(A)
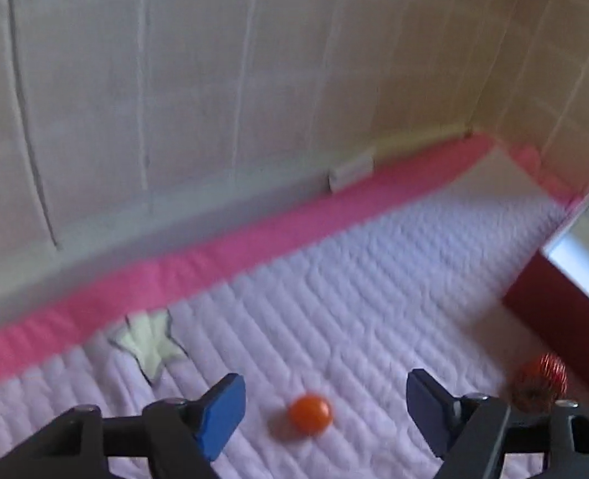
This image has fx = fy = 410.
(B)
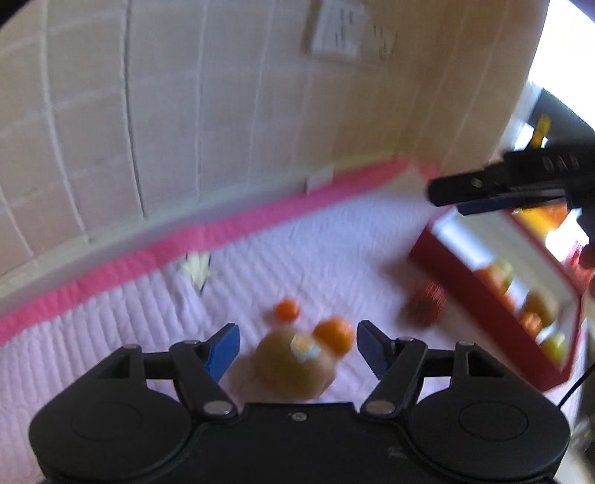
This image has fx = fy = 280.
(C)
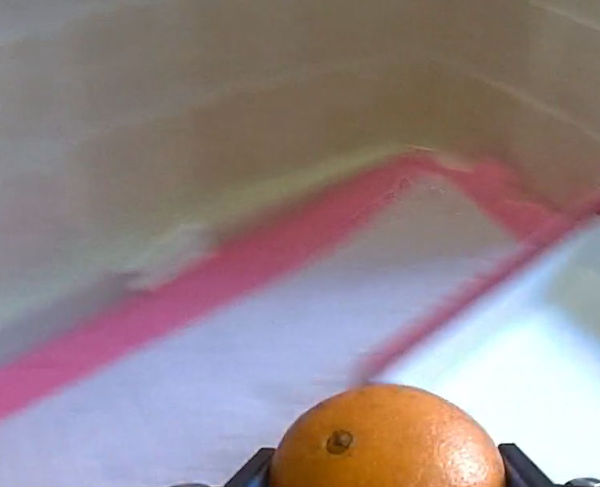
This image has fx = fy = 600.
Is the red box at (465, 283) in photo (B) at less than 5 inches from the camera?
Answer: No
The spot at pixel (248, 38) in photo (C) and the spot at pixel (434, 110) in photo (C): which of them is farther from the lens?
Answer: The spot at pixel (434, 110) in photo (C)
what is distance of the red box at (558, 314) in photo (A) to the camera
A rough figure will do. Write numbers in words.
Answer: Ten inches
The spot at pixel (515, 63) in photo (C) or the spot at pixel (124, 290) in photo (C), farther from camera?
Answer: The spot at pixel (515, 63) in photo (C)
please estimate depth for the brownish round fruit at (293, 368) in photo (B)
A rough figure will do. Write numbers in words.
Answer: Seven inches
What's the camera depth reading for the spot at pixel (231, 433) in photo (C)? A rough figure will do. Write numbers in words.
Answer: Eleven inches
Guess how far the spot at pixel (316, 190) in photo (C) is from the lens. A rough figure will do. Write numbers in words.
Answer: Sixteen inches
